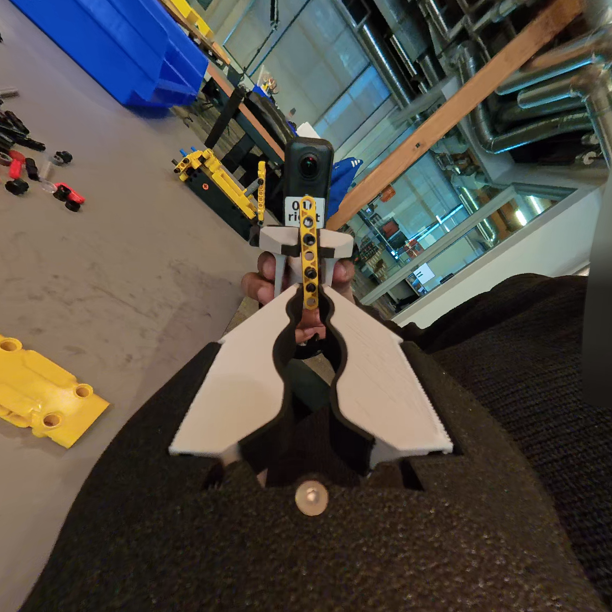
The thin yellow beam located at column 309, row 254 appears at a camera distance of 14.5 cm.
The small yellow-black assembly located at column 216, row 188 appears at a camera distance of 37.4 cm.
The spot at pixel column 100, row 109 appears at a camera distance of 33.0 cm.
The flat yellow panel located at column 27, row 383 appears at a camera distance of 11.7 cm.
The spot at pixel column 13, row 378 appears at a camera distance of 11.4 cm.
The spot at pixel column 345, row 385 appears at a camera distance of 7.9 cm.
